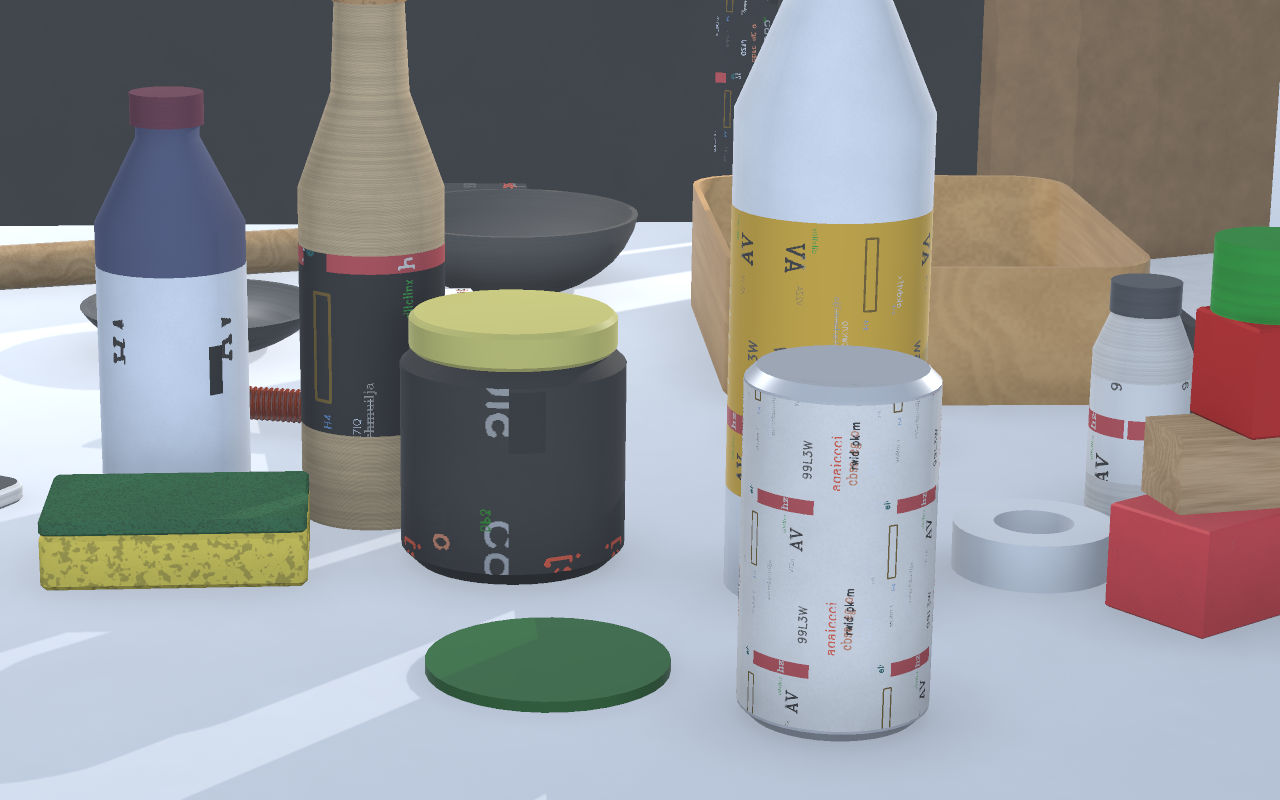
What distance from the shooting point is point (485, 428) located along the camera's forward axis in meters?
1.07

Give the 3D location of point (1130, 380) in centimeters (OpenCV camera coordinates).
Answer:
(20.5, -0.8, 117.7)

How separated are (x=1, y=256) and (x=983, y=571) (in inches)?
27.33

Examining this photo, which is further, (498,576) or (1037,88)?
(1037,88)

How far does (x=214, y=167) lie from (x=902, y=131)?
0.974 feet

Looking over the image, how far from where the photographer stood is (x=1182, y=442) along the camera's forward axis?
3.440 ft

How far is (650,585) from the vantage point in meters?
1.10

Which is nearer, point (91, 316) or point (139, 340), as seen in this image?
point (139, 340)

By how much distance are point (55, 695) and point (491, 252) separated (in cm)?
60.5

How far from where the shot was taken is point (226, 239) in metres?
1.14

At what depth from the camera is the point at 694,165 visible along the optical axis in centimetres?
184.9

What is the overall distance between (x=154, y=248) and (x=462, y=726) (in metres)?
0.28

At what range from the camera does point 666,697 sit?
38.55 inches

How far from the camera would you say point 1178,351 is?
1.18 meters

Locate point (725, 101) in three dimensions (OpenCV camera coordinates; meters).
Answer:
(0.051, -0.178, 1.683)

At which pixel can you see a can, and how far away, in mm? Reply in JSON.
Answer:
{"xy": [837, 541], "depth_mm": 919}

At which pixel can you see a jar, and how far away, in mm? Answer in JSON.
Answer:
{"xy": [513, 436], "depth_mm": 1074}

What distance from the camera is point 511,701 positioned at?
96.4 cm

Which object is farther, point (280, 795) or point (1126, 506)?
point (1126, 506)
